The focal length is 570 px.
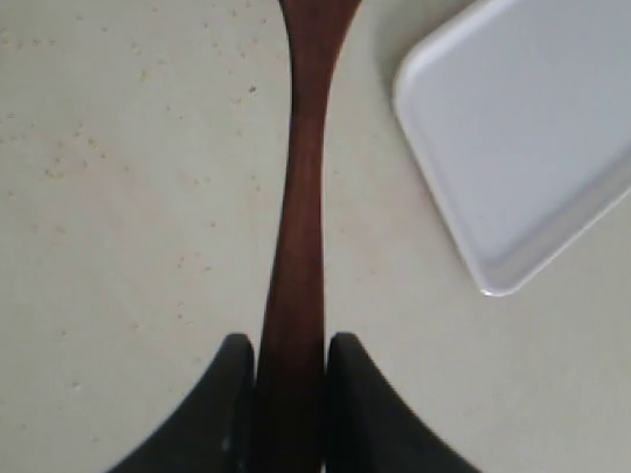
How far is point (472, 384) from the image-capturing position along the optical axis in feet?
1.477

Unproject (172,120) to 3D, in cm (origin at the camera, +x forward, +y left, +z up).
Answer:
(30.4, 7.6, 6.2)

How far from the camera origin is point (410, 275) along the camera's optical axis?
1.310 ft

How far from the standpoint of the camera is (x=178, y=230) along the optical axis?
1.049ft

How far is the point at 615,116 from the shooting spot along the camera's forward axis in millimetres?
446

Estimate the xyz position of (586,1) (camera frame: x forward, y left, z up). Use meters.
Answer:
(0.406, -0.187, 0.163)

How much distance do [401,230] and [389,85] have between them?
9.5 cm

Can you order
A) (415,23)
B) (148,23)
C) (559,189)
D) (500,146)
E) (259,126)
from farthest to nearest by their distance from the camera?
(559,189)
(500,146)
(415,23)
(259,126)
(148,23)

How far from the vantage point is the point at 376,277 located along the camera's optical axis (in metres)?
0.387

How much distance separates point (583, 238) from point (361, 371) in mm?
419

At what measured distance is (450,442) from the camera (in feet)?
1.488

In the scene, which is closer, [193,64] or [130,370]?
[193,64]

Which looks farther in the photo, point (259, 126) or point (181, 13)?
point (259, 126)

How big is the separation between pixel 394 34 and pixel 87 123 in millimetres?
187

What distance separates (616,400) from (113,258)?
460 millimetres

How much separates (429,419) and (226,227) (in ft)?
0.736

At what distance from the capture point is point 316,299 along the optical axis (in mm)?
106

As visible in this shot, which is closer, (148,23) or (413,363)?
(148,23)

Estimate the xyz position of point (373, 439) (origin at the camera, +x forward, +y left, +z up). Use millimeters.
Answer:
(80, -8, -28)

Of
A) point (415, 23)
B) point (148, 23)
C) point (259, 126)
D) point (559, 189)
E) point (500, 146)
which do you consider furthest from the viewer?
point (559, 189)

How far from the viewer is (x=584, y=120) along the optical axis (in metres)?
0.433

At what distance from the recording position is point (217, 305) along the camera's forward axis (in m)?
0.341

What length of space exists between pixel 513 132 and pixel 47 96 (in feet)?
0.979
